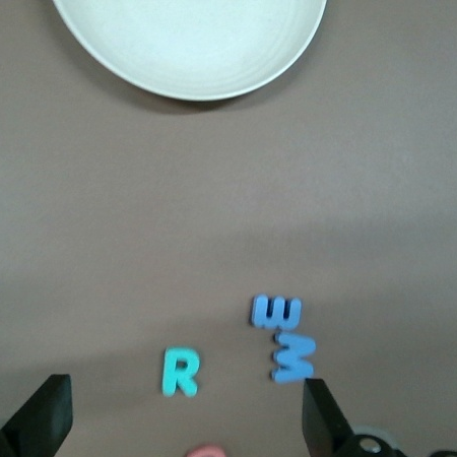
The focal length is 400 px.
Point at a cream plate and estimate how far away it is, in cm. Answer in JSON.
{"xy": [185, 50], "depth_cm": 28.8}
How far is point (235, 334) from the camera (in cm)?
30.7
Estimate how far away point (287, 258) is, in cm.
31.3
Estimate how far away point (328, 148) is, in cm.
31.7
